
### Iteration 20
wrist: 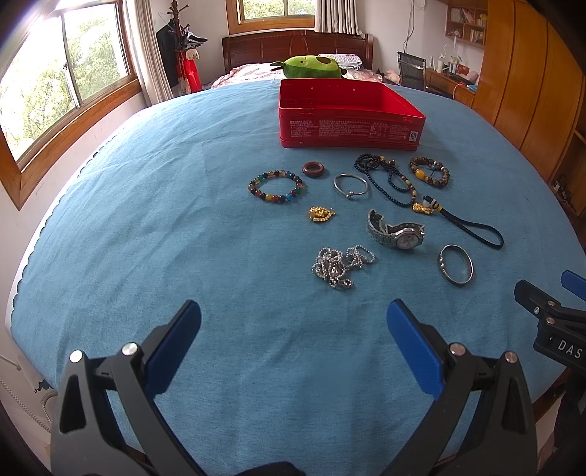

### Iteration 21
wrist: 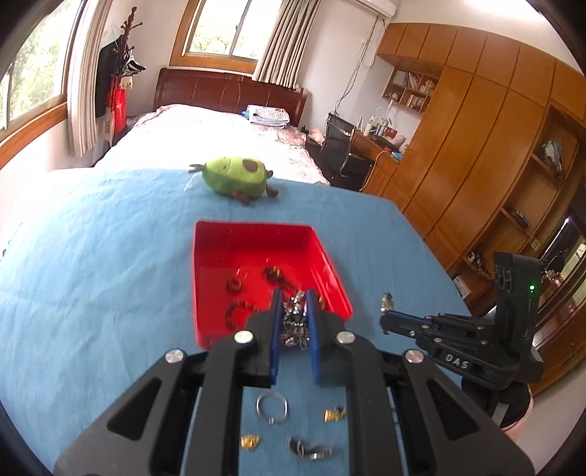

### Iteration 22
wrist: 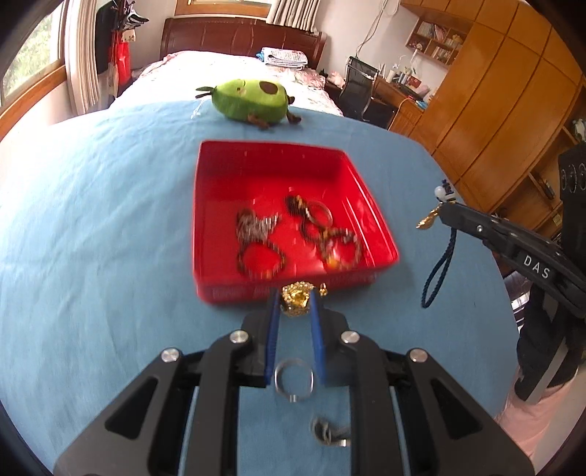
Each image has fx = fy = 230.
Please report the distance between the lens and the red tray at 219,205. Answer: 33.0 centimeters
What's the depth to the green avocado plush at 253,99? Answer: 42.5 centimeters
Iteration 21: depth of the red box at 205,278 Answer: 39.8 centimeters
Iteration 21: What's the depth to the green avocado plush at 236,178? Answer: 56.3 centimeters
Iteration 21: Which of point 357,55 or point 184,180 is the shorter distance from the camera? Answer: point 184,180
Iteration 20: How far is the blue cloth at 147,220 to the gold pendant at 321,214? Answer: 23.7 centimeters
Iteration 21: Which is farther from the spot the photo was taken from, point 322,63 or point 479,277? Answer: point 322,63
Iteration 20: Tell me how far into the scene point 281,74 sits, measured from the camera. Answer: 180.5 centimeters
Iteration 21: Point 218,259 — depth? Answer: 44.2 centimeters
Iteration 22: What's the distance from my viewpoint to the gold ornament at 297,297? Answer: 12.8 centimeters
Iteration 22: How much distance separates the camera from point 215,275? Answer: 26.9 centimeters
